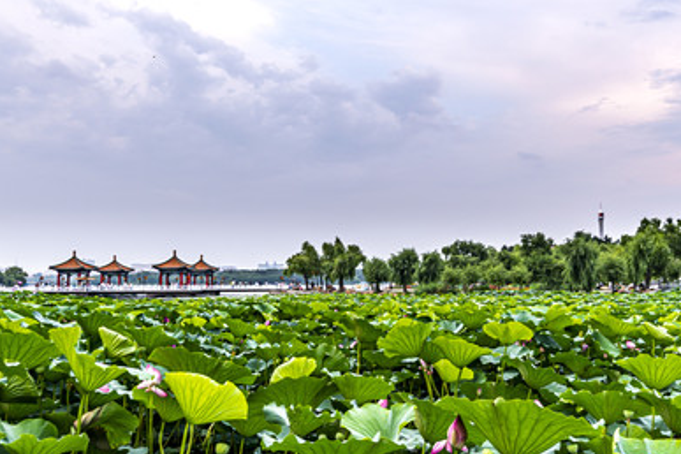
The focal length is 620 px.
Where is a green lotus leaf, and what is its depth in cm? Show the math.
Location: (518, 424)
Endpoints: (440, 405), (592, 435)
Size in the image = sqrt((592 - 440)**2 + (435 - 405)**2) = 155 px
Actual size ~ 46.7 cm
Distance from the camera = focal length * actual size / size in the image = 620 * 46.7 / 155 = 186.8 cm
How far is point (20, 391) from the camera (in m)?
2.07
